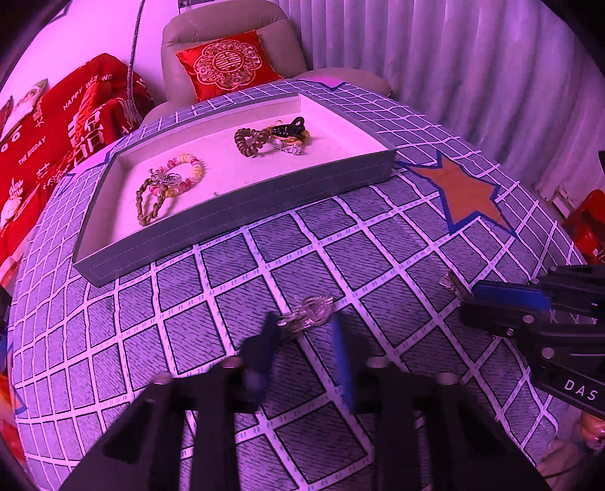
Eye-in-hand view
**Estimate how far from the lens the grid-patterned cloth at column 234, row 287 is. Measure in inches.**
5.6 inches

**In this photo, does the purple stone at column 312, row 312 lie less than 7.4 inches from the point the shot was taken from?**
yes

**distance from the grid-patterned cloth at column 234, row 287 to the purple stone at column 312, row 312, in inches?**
2.0 inches

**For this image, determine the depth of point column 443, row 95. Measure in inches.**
21.9 inches

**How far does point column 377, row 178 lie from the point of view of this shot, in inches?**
7.7 inches

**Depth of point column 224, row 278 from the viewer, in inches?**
5.8 inches

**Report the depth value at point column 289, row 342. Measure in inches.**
4.9 inches

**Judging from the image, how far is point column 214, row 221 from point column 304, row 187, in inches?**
2.8 inches

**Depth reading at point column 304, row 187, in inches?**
6.7 inches

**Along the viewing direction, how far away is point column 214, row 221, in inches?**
6.2 inches

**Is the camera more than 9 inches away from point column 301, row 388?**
no

